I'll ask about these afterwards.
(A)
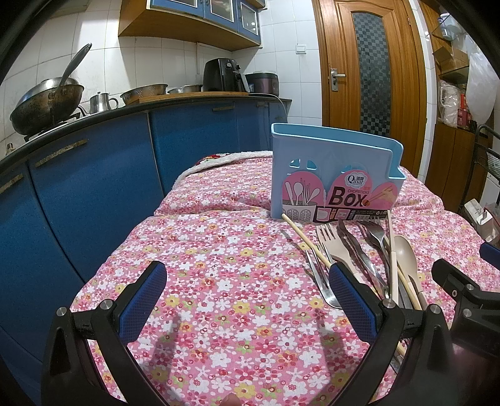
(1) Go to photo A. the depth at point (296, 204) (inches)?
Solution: 9.2
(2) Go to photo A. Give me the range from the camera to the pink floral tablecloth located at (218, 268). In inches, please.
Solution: 7.0
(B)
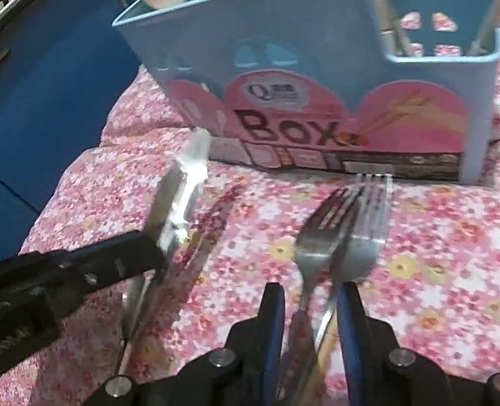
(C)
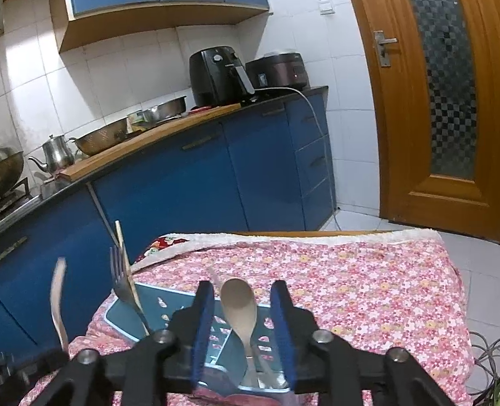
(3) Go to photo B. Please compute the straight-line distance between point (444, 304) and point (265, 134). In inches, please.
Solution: 4.7
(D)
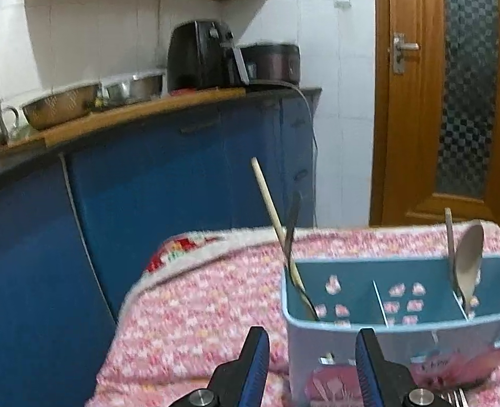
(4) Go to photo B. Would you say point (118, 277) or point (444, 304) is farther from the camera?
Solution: point (118, 277)
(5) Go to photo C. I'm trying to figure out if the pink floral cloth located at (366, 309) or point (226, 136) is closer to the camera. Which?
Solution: pink floral cloth located at (366, 309)
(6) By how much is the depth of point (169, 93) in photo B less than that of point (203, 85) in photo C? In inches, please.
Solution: 34.7
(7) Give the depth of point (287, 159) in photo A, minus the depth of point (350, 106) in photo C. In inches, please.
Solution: -41.7
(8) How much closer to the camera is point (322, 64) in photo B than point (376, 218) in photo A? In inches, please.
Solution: 4.4
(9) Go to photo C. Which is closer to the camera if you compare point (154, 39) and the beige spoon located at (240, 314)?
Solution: beige spoon located at (240, 314)
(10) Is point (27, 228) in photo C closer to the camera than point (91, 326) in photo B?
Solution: No
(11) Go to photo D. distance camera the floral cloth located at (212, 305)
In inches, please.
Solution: 14.1
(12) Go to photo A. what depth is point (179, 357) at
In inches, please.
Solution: 4.0
